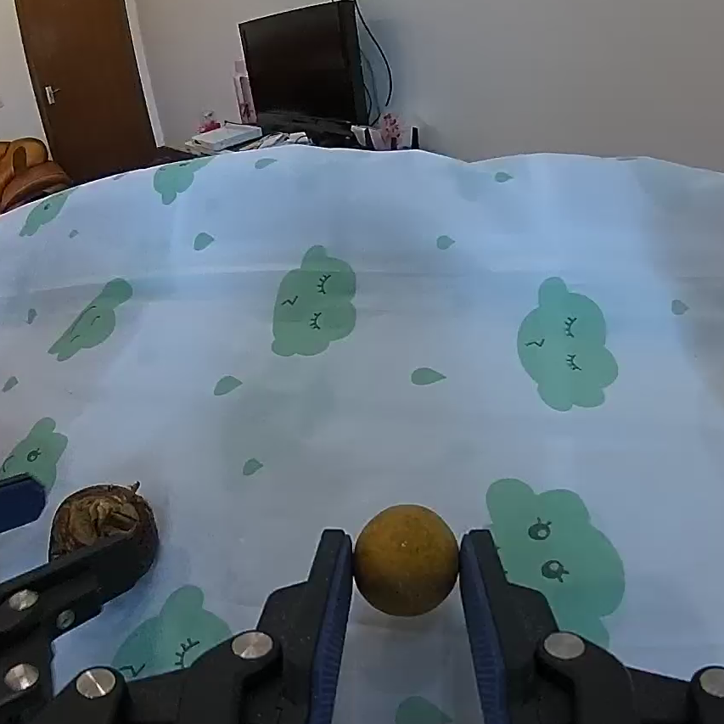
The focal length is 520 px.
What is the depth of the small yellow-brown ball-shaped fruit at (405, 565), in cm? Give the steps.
True size ≈ 2.7 cm
Edge pixels: (403, 504), (408, 616)
Size in the image = √((408 − 403)² + (616 − 504)²) = 112 px
Depth = focal length × true size ÷ size in the image = 520 × 2.7 ÷ 112 = 12.5 cm
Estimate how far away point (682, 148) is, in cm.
89.9
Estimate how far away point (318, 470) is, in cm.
18.1
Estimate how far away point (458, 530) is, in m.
0.157
